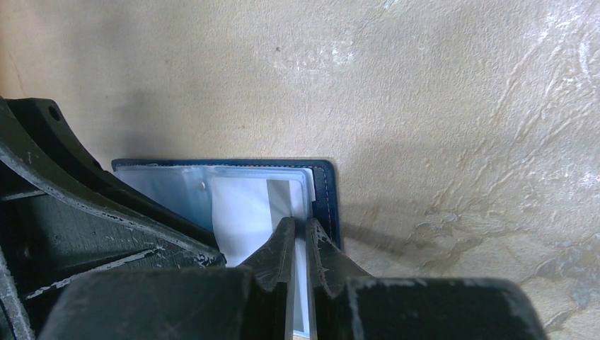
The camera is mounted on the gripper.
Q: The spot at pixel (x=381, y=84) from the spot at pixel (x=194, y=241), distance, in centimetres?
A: approx 11.4 centimetres
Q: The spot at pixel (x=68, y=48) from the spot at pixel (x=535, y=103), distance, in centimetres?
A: approx 25.2 centimetres
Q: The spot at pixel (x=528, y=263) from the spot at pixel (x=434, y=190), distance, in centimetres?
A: approx 4.5 centimetres
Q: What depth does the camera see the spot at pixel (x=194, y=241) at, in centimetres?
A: 15.2 centimetres, roughly.
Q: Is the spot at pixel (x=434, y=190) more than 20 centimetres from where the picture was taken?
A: no
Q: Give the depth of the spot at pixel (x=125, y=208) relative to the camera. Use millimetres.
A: It's 138 millimetres away.
